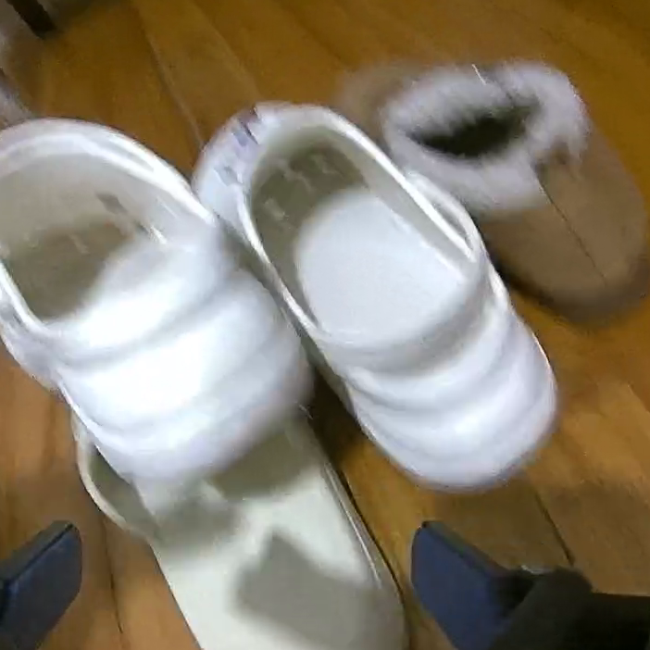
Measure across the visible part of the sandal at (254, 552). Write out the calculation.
Physical size ≈ 9.0 cm
Endpoints: (174, 600), (349, 497)
Size in the image = sqrt((349 - 174)^2 + (600 - 497)^2) = 203 px
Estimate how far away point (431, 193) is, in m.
0.273
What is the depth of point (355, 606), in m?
0.253
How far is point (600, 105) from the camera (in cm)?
36.2
